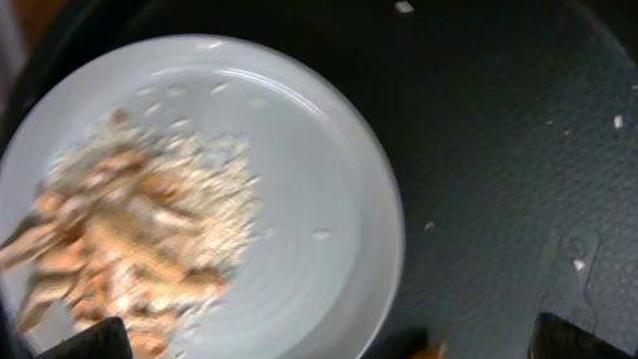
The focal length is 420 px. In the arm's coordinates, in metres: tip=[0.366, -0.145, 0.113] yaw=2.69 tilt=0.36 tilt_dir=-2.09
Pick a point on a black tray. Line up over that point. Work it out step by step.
Black tray: pixel (540, 49)
Spot straight below the gripper: (325, 235)
Gap right in the image ~ 0.107 m
Gap up in the image ~ 0.094 m
Image right, in the arm's axes = (cos(yaw), sin(yaw)) = (cos(2.69), sin(2.69)) = (-0.900, 0.436)
Image up, in the arm's axes = (-sin(yaw), cos(yaw)) = (-0.436, -0.900)
Move = gap right * image right + gap up * image up = 0.107 * (-0.900, 0.436) + 0.094 * (-0.436, -0.900) = (-0.137, -0.038) m
Goal = tip + move = (0.366, -0.145) + (-0.137, -0.038) = (0.229, -0.183) m
Length of the move = sqrt((-0.137)**2 + (-0.038)**2) = 0.142 m
Lined up to begin with (within 0.02 m)? 0.142 >= 0.02, so no
